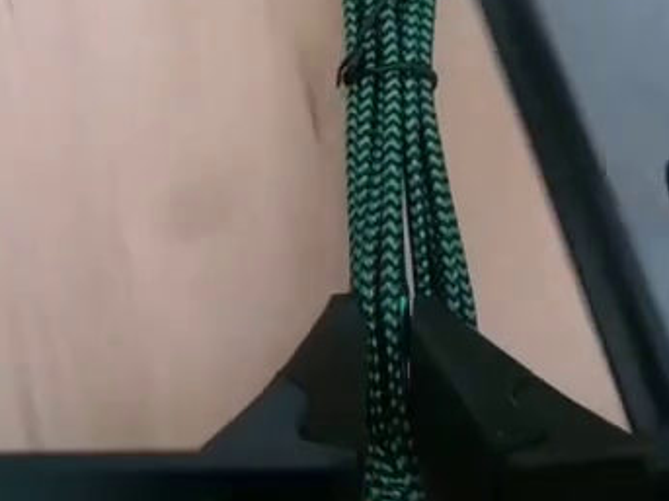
In terms of depth, which comes first from the camera: the spot at (16, 96) or the spot at (459, 383)? Answer in a sentence.
The spot at (16, 96) and the spot at (459, 383) differ in depth, and the closer of them is the spot at (459, 383).

So how far away from us is the spot at (394, 16) in this picture? Roughly is fine. Answer in a sentence.
Relative to the camera, the spot at (394, 16) sits at a depth of 12 cm.

So how far is the spot at (16, 96) from the spot at (326, 334)? Roughly is fine. Answer in a sentence.
Measured in 3D, the distance from the spot at (16, 96) to the spot at (326, 334) is 8 cm.

Give me the depth of the spot at (510, 215). Roughly is fine. Answer in a sentence.
In this image, the depth of the spot at (510, 215) is roughly 14 cm.

the depth at the spot at (244, 69)? Roughly is fine. Answer in a sentence.
Relative to the camera, the spot at (244, 69) sits at a depth of 14 cm.

Looking at this photo, what's the depth of the spot at (326, 334)? Roughly is fine. Answer in a sentence.
The spot at (326, 334) appears at a camera distance of 9 cm.

What distance separates the spot at (86, 443) from the camera? Roughly is fine. Answer in a sentence.
The distance between the lens and the spot at (86, 443) is 11 cm.

